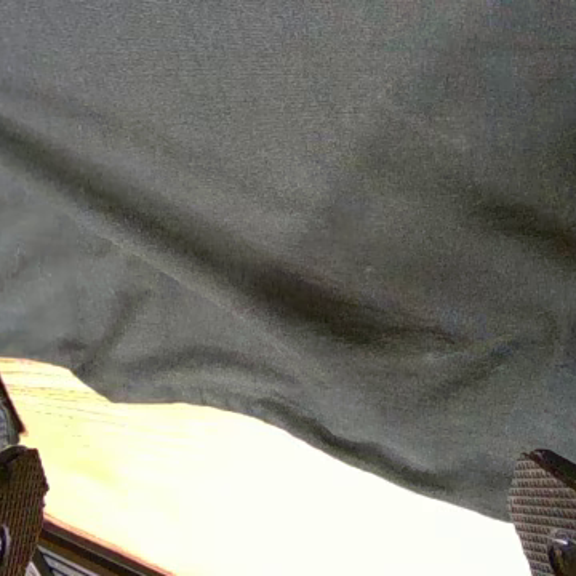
Right now, the garment located at <394, 224> is 0.089 m from the gripper tips.
